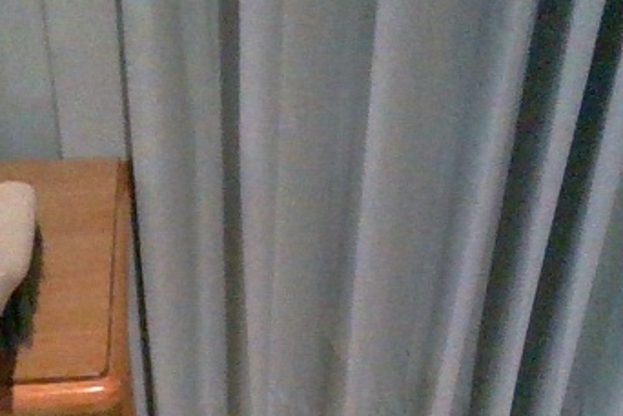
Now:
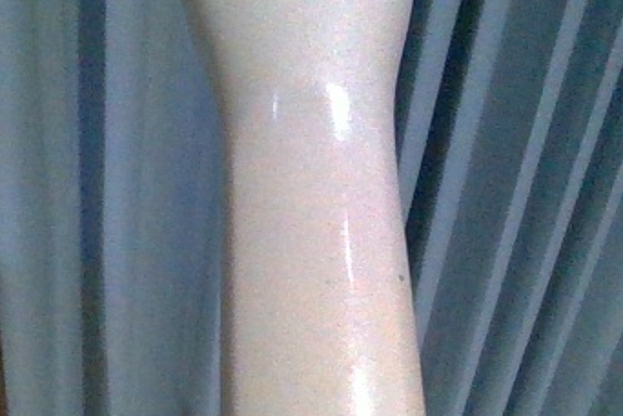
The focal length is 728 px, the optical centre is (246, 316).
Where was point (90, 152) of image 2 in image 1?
[228, 74]
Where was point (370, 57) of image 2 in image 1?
out of view
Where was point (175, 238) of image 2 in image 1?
[315, 165]
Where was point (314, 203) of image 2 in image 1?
out of view
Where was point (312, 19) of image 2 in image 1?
out of view
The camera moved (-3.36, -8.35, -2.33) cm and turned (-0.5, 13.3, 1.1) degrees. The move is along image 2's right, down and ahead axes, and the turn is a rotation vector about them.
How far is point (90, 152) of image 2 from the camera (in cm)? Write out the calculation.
Same point in image 1: (228, 74)
Lens distortion: small
Without the rotation = (228, 74) rotated by (0.5, -13.3, -1.1) degrees = (49, 60)
Parallax in y = 60 - 152 = -92 px
Pixels from centre = 60 - 316 = -256 px
Depth = (focal length × move down - pixels from centre × move ahead) / parallax = (728 × (-8.35) - (-256) × (-2.33)) / (-92) = (-6078.8 - 596.48) / (-92) = -6675.28 / (-92) = 72.6 cm
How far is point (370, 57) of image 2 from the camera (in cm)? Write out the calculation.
Same point in image 1: out of view, so can't triangulate
Estimated depth ≈ 9.2 cm
